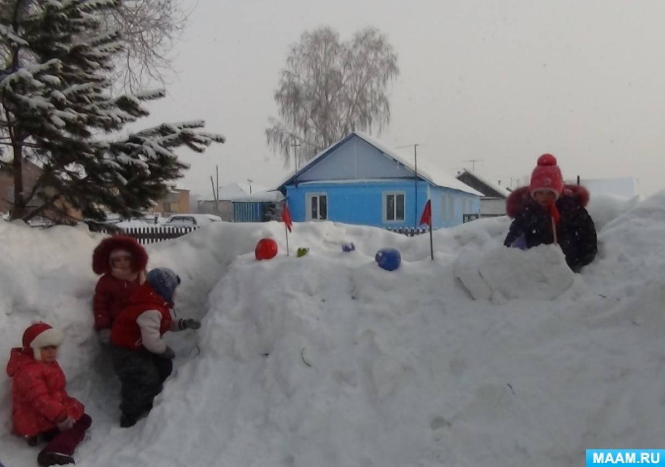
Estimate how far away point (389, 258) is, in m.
4.715
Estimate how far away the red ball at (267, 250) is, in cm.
527.7
